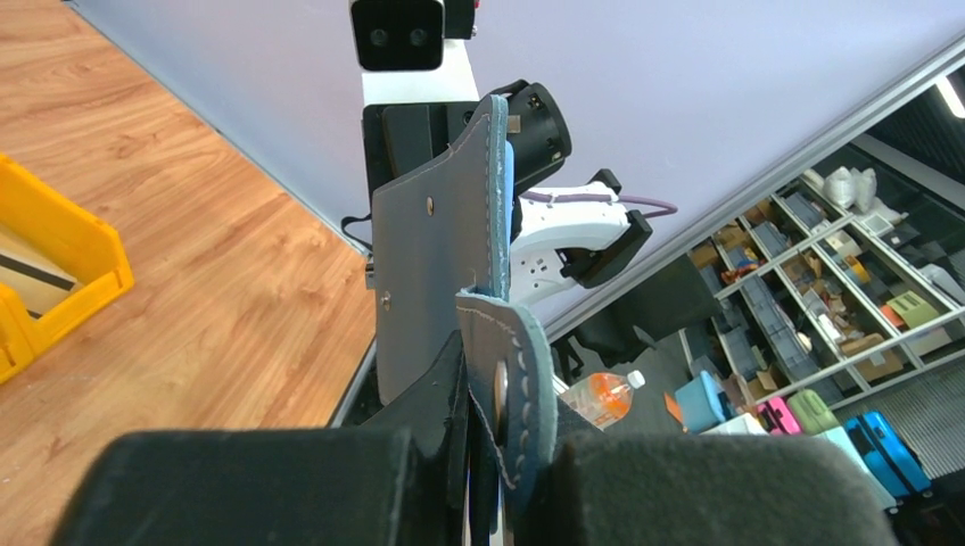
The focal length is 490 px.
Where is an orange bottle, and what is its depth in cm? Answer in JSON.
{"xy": [598, 397], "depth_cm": 94.0}
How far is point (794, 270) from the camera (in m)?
5.03
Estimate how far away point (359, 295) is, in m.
0.82
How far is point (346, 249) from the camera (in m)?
0.87
